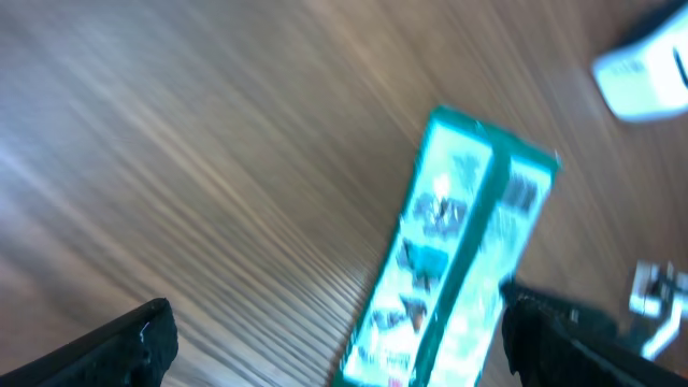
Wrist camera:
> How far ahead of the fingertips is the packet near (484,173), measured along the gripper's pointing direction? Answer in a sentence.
Along the gripper's pointing direction, the packet lies ahead of the fingertips by 8.9 inches.
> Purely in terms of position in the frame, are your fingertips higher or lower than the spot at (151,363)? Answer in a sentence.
The fingertips are higher in the frame.
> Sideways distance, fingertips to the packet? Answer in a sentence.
Measured sideways from the fingers, the position of the packet is 5.1 inches to the right.
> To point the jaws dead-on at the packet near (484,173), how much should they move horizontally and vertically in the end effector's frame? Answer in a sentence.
To center the packet near (484,173) on the tool axis, the gripper moves 5.1 inches to the right and 2.0 inches down.
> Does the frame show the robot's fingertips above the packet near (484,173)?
No.
